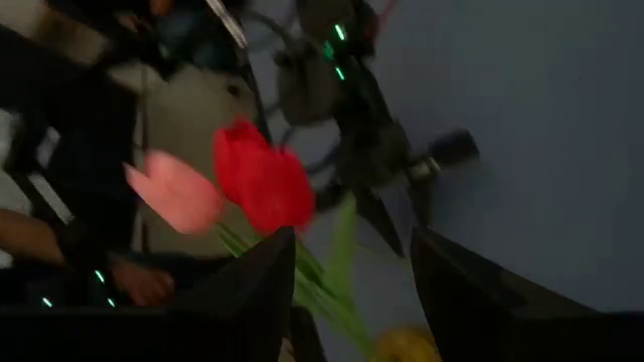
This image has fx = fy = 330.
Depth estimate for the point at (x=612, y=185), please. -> 298 millimetres
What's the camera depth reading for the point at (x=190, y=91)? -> 2635 millimetres
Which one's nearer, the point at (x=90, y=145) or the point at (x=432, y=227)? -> the point at (x=432, y=227)
